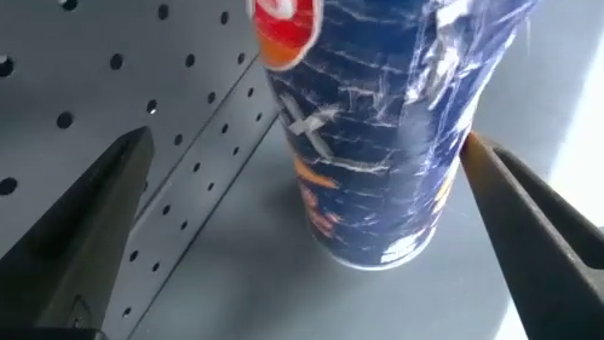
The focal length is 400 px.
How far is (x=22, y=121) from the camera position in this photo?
0.331ft

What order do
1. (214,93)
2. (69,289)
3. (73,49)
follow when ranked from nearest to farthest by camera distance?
(69,289) < (73,49) < (214,93)

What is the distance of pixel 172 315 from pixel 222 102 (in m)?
0.108

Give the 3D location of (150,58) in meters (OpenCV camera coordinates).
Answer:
(-0.053, -0.039, 0.133)

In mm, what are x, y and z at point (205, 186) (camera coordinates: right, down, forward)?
(-50, 9, 201)

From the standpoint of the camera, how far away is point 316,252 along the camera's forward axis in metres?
0.203

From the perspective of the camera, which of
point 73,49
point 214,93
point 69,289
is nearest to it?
point 69,289

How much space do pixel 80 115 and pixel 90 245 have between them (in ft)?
0.178

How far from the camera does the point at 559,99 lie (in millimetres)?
234

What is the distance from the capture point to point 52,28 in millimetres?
98

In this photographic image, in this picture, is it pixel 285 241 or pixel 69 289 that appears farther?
pixel 285 241

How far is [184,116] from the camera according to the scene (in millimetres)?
163

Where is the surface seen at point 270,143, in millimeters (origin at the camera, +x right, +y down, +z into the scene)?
(-19, -16, 234)

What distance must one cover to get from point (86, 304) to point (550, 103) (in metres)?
0.250

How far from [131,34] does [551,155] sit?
0.696 ft

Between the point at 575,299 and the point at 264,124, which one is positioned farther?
the point at 264,124

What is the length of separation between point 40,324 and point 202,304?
13.9 cm

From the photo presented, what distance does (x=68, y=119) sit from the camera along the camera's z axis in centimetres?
11.3

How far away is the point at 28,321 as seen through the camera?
6.2 centimetres

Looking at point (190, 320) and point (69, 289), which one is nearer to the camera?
point (69, 289)

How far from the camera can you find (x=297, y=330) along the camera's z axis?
0.186 metres

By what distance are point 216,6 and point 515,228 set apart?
12.7cm

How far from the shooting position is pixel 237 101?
195 mm
